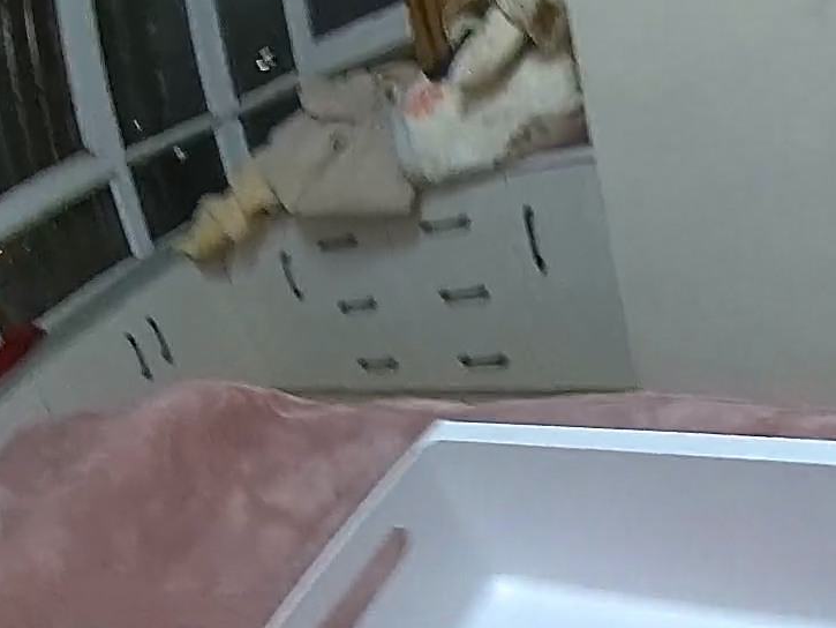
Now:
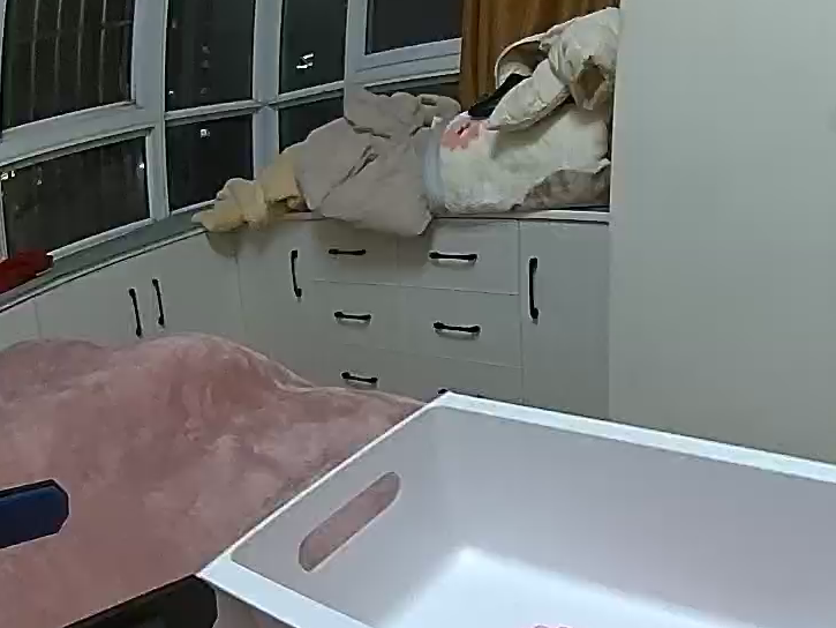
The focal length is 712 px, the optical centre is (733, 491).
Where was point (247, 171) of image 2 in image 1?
[221, 183]
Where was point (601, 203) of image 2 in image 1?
[583, 140]
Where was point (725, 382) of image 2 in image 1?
[749, 302]
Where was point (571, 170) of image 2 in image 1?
[545, 112]
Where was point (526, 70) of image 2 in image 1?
[476, 22]
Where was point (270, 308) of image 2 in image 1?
[273, 317]
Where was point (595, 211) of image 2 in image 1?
[579, 149]
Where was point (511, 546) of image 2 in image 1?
[544, 571]
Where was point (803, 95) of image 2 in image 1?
out of view
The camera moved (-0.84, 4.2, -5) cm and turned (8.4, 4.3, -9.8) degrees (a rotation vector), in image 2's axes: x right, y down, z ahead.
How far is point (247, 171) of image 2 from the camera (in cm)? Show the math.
In image 1: (221, 183)
Lens distortion: too large to triangulate
Depth by eye ≈ 209.9 cm
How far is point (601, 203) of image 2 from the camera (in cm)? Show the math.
In image 1: (583, 140)
Lens distortion: too large to triangulate
Depth by eye ≈ 131.0 cm
